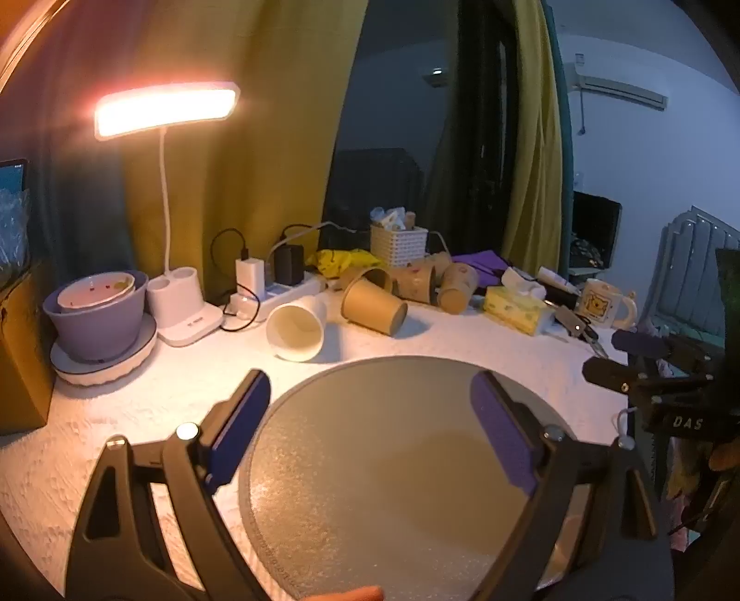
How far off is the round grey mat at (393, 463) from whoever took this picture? 19.9 centimeters
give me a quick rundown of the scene It's a table with a white cover in a room with yellow curtains, lit by a lit desk lamp on the left. Cups, a pot, chargers, a small basket and other odds and ends sit along the back and sides, with a round grey mat in front. Open gripper jaws reach in from the bottom, and another dark gripper is visible at the right.
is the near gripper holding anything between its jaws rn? No, the jaws are open and nothing is held between them.
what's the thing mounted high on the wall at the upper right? It's a white wall-mounted air conditioner.
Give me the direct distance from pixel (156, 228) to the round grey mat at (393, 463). 40.4 centimeters
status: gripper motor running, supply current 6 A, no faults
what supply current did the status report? The status reported a supply current of 6 A.
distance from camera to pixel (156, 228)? 30.5 centimeters
